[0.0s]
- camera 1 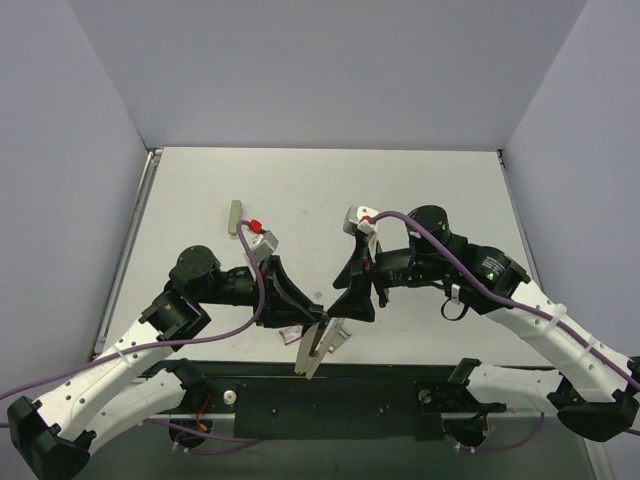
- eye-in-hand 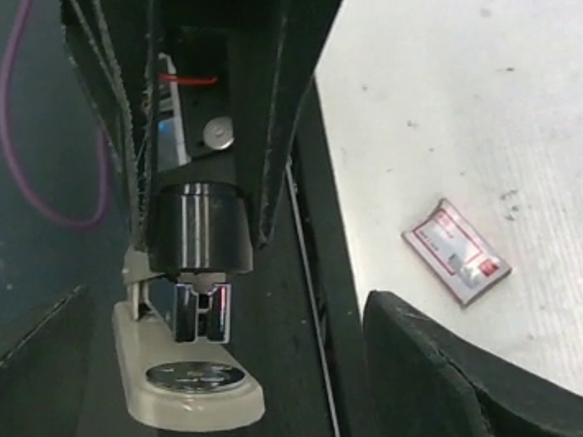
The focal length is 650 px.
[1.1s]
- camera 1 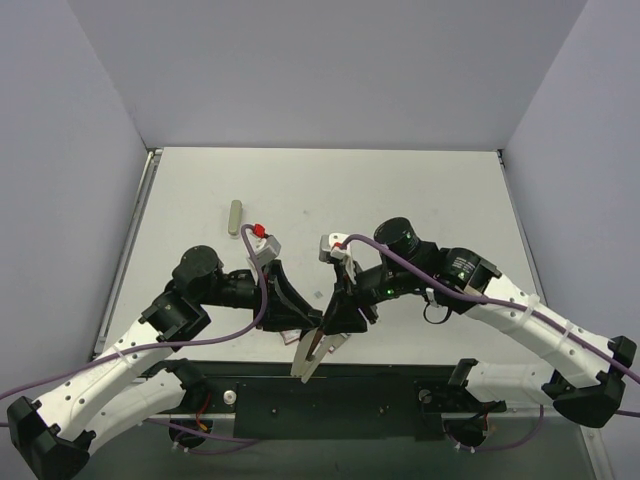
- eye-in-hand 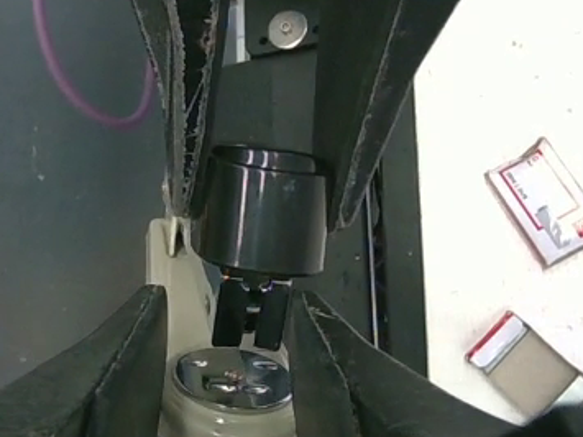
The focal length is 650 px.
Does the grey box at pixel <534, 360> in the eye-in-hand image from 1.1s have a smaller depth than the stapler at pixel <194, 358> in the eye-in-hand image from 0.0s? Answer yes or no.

No.

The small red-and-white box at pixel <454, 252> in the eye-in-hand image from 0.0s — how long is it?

About 62 mm.

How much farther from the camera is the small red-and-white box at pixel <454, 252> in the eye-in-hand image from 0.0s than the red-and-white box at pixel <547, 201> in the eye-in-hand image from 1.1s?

65 mm.

